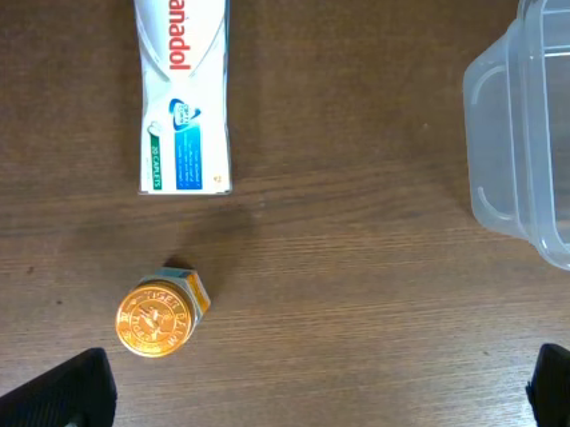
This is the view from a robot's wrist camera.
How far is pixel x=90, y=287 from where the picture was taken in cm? ~28.4 cm
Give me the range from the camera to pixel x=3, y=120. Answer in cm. ~28.1 cm
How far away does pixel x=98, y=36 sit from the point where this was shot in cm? ~27.8 cm
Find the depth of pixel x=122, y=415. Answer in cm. ~28.7 cm
